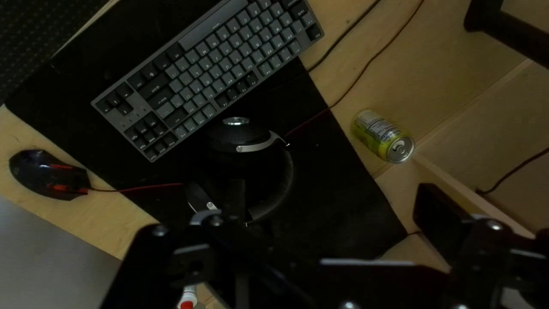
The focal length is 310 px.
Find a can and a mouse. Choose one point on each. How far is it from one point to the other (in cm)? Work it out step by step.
Can: at (377, 130), depth ~ 55.7 cm
Mouse: at (47, 174), depth ~ 50.2 cm
Difference across the image ~ 54.9 cm
Depth difference = 55.7 - 50.2 = 5.5 cm
Distance = sqrt(difference across the image**2 + depth difference**2) = sqrt(54.9**2 + 5.5**2) = 55.2 cm
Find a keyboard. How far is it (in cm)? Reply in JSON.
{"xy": [210, 73], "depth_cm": 48.7}
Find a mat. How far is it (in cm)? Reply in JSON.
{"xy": [334, 185], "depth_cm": 70.4}
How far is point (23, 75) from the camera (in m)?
0.454
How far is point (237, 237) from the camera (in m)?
0.104
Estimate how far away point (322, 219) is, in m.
0.747
